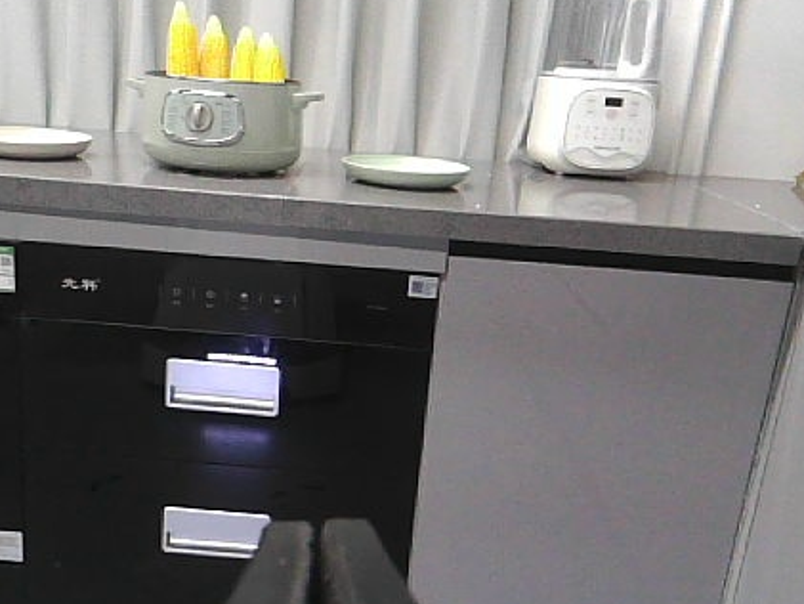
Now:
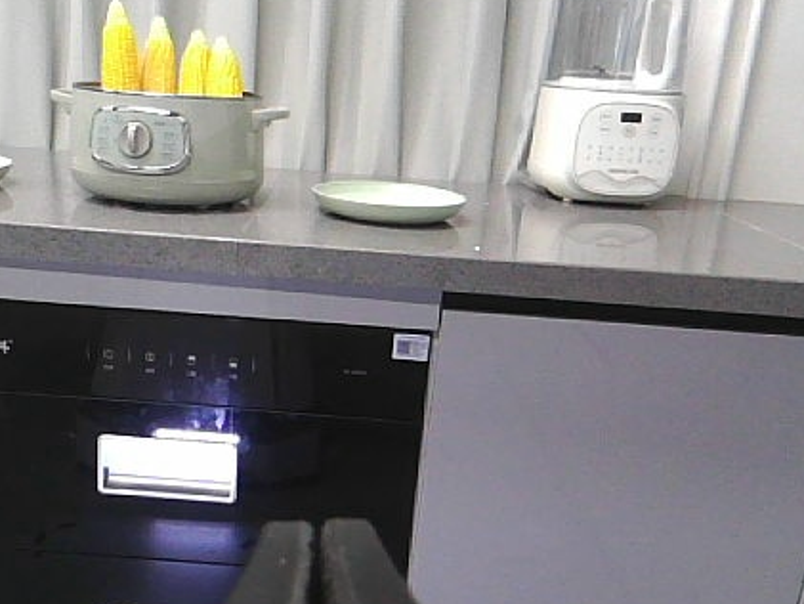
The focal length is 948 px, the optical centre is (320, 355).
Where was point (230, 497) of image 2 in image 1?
[273, 411]
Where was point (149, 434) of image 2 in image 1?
[208, 358]
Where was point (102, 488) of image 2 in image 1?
[169, 403]
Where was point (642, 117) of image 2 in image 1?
[623, 102]
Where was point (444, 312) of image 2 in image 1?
[450, 258]
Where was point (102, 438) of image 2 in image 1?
[169, 361]
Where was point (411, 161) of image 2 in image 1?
[426, 140]
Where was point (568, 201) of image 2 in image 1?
[560, 174]
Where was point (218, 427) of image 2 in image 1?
[265, 352]
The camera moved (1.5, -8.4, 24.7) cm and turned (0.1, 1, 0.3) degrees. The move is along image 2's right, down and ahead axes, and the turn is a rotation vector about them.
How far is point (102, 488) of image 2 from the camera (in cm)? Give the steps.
Match in image 1: (169, 403)
Lens distortion: small
Corrected for the turn = (169, 403) rotated by (-0.1, -1, -0.3) degrees = (152, 406)
Disparity in y = 406 − 488 = -82 px
Pixels from centre = 406 − 355 = 51 px
Depth = (focal length × move down − pixels from centre × move ahead) / disparity = (948 × (-8.4) − 51 × 24.7) / (-82) = (-7963.2 − 1259.7) / (-82) = -9222.9 / (-82) = 112.5 cm
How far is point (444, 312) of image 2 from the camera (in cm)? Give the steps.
Match in image 1: (450, 258)
Lens distortion: small
Corrected for the turn = (450, 258) rotated by (-0.1, -1, -0.3) degrees = (433, 259)
Disparity in y = 259 − 312 = -53 px
Pixels from centre = 259 − 355 = -96 px
Depth = (focal length × move down − pixels from centre × move ahead) / disparity = (948 × (-8.4) − (-96) × 24.7) / (-53) = (-7963.2 − (-2371.2)) / (-53) = -5592 / (-53) = 105.5 cm
